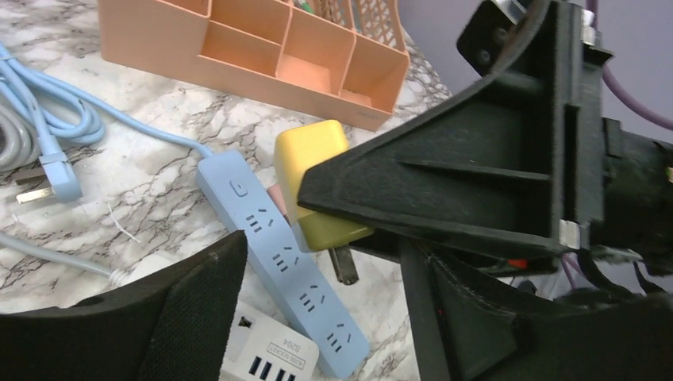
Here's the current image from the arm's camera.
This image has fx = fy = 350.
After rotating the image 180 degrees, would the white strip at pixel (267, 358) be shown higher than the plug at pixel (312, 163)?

Yes.

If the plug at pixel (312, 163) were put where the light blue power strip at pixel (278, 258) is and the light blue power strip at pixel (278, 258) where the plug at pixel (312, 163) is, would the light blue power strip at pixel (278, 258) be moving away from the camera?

No.

